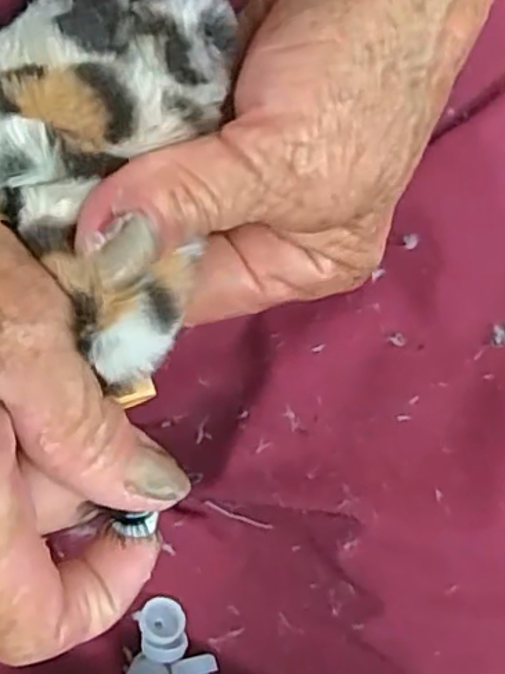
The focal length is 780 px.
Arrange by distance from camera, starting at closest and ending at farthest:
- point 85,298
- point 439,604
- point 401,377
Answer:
1. point 85,298
2. point 439,604
3. point 401,377

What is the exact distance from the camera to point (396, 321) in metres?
0.28

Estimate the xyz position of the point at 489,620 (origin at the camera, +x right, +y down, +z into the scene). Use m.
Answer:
(0.073, 0.088, 0.241)

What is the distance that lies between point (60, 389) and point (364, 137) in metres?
0.09

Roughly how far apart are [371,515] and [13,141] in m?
0.15

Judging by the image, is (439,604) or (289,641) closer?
(439,604)

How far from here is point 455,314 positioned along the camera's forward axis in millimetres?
277

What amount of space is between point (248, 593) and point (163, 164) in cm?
17.6

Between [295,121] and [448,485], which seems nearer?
[295,121]

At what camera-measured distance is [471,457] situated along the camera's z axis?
10.16 inches

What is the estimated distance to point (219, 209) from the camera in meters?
0.17

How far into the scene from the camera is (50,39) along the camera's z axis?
170 millimetres

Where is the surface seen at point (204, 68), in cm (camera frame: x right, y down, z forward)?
(-1.0, -5.8, 17.0)

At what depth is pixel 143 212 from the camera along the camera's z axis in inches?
6.68

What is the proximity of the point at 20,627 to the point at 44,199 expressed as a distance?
92 mm

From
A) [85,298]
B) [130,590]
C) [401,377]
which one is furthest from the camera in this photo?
[401,377]

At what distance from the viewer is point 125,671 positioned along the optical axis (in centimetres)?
28.0

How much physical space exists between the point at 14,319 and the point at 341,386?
14.0 cm

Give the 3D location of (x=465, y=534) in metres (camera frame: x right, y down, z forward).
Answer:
(0.066, 0.061, 0.241)

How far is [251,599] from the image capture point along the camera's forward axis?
0.29 m

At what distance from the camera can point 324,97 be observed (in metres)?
0.16

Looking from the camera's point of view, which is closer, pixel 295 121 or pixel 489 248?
pixel 295 121

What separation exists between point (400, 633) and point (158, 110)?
0.575 ft
